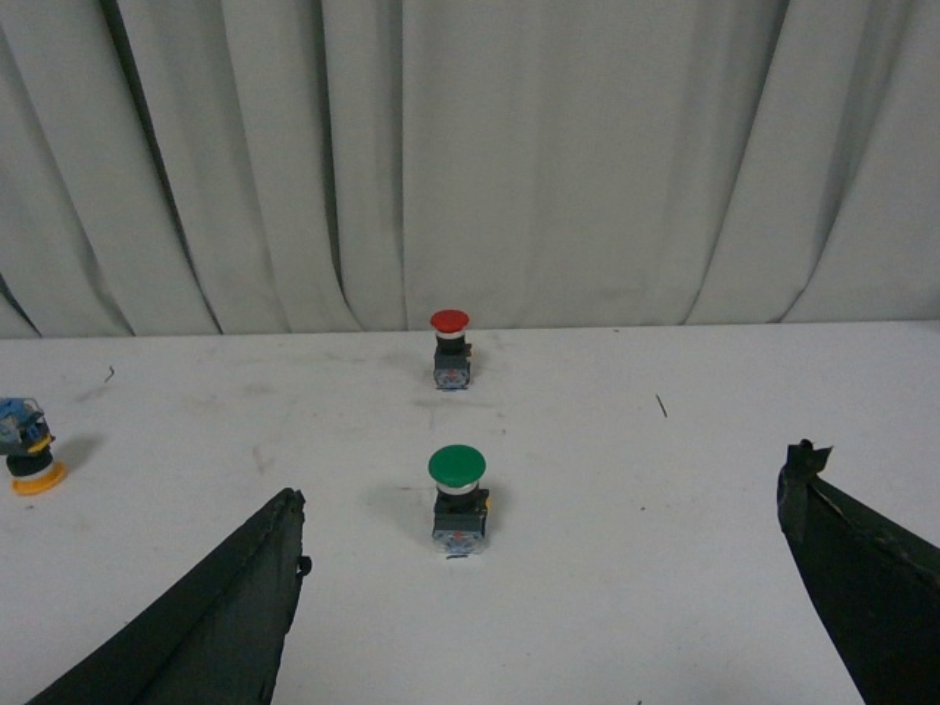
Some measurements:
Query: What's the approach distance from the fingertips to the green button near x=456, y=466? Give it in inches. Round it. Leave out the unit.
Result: 9
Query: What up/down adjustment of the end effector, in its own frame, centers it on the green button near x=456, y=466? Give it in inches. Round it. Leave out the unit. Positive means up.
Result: -7
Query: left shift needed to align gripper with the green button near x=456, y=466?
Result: yes
